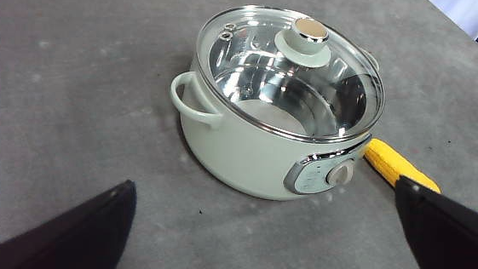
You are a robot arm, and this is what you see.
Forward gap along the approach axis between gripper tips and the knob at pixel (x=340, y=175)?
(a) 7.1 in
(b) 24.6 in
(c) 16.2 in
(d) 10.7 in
d
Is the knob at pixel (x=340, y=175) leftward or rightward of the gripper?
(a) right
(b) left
a
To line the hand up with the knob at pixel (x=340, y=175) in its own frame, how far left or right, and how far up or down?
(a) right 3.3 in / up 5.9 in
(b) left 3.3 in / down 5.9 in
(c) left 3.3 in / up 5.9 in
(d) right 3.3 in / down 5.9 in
d
